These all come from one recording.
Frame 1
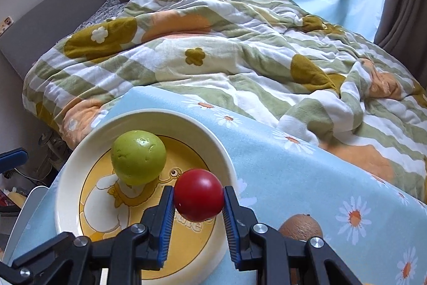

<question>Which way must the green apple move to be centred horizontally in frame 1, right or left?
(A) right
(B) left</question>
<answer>A</answer>
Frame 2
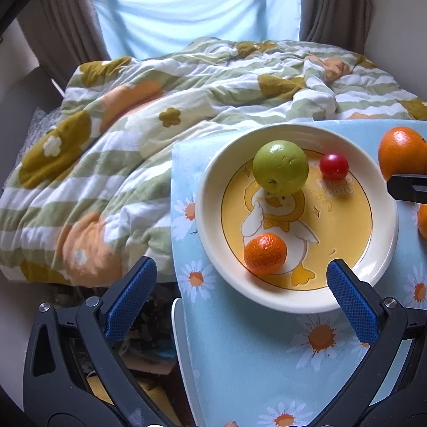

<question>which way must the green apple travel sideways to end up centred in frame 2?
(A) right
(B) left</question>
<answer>B</answer>
